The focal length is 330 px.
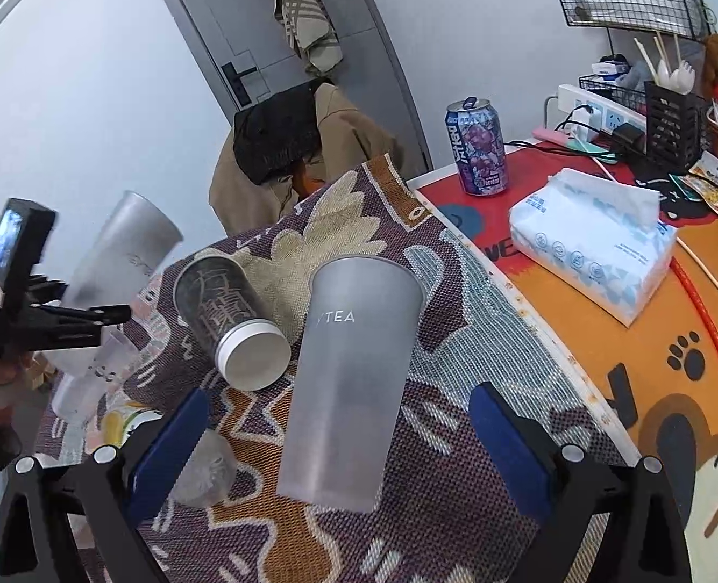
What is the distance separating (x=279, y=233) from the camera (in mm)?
416

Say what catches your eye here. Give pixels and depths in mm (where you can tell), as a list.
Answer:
- tissue pack (596, 245): 200 mm
- black utensil holder (671, 122)
- soda can (477, 149): 337 mm
- patterned woven cloth (445, 460): 182 mm
- dark printed cup (230, 321): 252 mm
- crumpled clear cup (203, 466)

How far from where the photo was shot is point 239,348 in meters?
0.238

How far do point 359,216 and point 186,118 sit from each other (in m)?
1.407

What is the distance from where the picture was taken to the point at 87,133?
1.100 m

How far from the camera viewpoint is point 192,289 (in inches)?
11.56

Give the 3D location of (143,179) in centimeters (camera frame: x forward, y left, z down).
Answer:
(136.2, 109.6, -57.9)

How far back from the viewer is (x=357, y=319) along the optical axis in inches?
7.97

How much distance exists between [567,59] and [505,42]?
0.782 feet

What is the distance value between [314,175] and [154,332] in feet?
1.958

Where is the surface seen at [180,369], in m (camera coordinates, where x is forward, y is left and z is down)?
(0.335, 0.204, 0.091)

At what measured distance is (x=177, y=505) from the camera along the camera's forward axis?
202 millimetres

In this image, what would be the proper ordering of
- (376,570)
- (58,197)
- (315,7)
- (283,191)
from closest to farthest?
1. (376,570)
2. (283,191)
3. (315,7)
4. (58,197)

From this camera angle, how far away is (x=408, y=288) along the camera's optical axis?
218 mm

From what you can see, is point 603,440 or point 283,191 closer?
point 603,440

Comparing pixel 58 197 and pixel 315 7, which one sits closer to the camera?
pixel 315 7

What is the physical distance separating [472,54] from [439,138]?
64.7 cm

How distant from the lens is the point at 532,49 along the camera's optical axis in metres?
0.618
